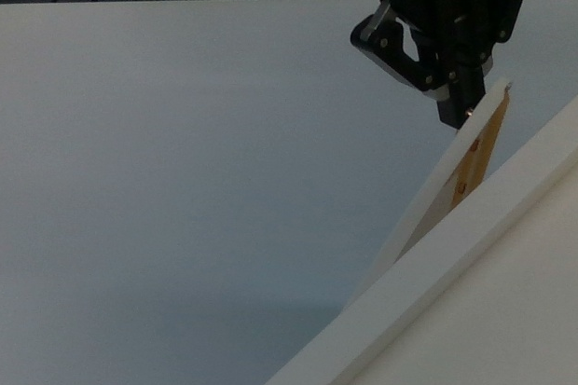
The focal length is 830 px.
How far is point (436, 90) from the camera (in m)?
0.563
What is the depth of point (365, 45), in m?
0.520
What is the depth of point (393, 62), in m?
0.517
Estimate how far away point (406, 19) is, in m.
0.523
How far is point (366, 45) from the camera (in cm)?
52.0
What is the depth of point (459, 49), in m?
0.560
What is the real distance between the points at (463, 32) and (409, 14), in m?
0.053
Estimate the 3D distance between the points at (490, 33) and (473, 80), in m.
0.032
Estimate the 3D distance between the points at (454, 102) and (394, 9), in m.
0.084
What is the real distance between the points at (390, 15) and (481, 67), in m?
0.084
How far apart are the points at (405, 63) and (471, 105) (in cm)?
8.1
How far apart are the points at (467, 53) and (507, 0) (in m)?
0.040
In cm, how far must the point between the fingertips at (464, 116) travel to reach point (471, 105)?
0.8
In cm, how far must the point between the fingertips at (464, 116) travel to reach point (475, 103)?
1.2
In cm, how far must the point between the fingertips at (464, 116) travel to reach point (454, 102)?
2.4
